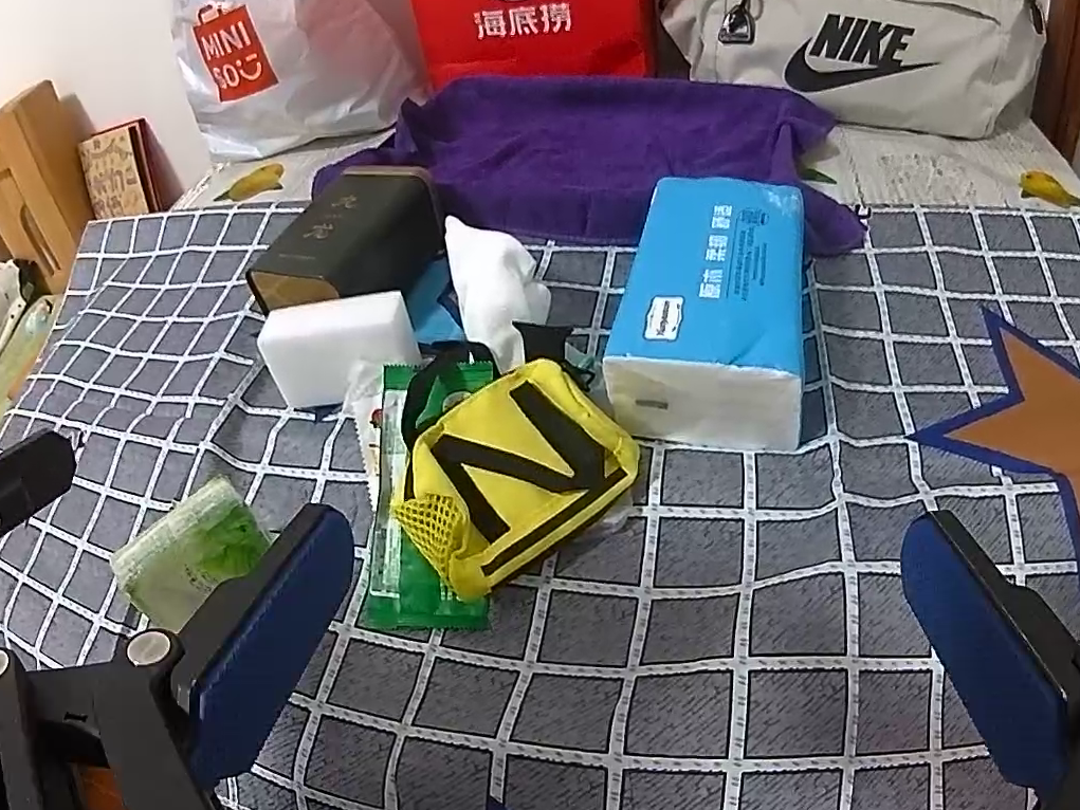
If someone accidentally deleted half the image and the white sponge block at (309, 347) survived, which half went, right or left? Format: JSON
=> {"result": "right"}
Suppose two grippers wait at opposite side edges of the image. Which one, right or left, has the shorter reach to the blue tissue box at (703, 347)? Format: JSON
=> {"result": "right"}
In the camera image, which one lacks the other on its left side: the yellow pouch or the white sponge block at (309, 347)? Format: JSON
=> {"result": "the white sponge block"}
